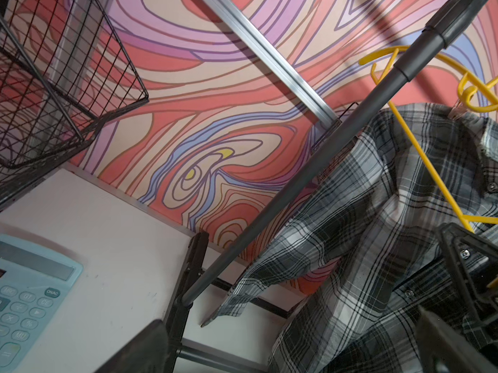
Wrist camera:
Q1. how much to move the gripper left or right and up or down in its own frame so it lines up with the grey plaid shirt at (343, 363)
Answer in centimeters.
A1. Right 11.0 cm / down 35.1 cm.

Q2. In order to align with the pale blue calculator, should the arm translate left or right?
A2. Left.

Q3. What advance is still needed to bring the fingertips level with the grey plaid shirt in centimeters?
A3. 19.3 cm.

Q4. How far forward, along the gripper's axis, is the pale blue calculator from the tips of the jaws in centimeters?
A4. 16.8 cm.

